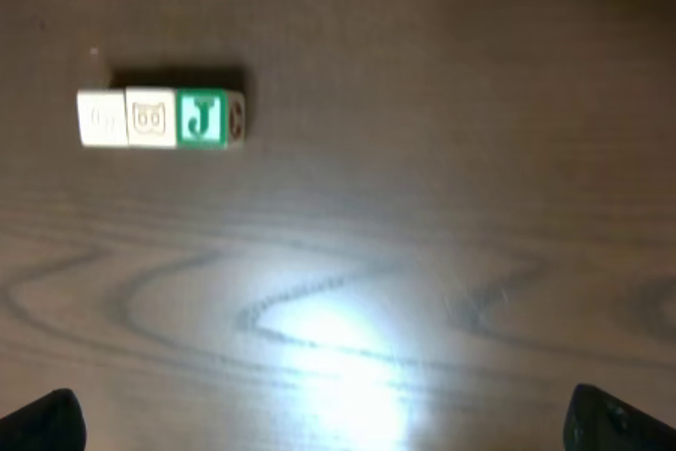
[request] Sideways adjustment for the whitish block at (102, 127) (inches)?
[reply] Left 4.8 inches.
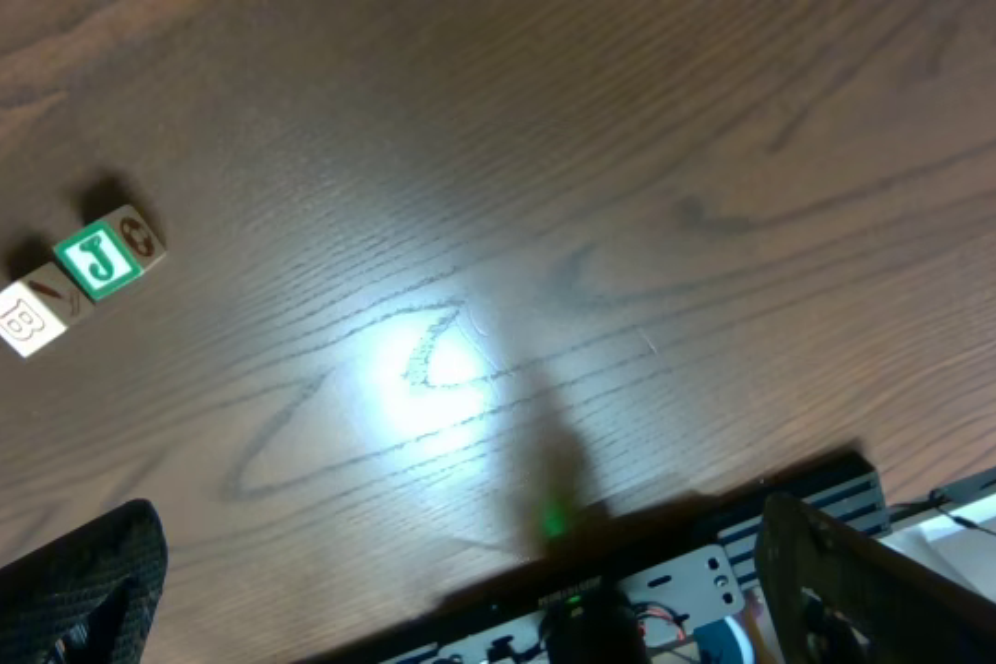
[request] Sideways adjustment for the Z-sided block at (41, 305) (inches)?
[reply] Left 7.7 inches.
